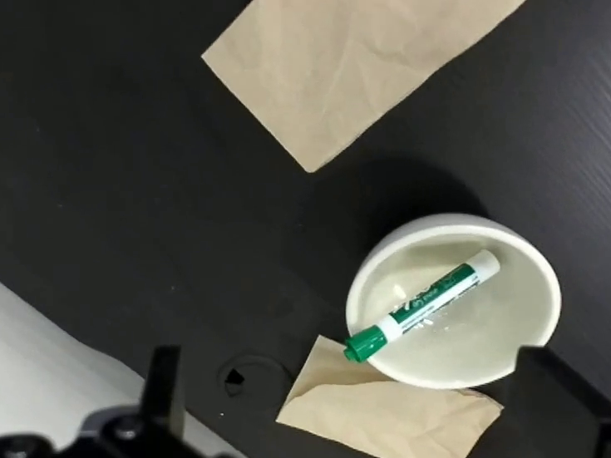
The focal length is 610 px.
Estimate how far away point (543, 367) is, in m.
0.144
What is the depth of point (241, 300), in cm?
48.7
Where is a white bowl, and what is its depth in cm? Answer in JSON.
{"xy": [453, 354], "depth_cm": 43.5}
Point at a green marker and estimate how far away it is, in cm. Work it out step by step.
Location: (475, 271)
Opposite edges: (346, 356), (495, 257)
Size in the image = sqrt((495 - 346)**2 + (356 - 257)**2) = 179 px
True size ~ 11.8 cm
Distance from the camera = focal length * true size / size in the image = 610 * 11.8 / 179 = 40.2 cm
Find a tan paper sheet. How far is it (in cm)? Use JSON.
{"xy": [320, 59], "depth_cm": 37.2}
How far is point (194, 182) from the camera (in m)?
0.434
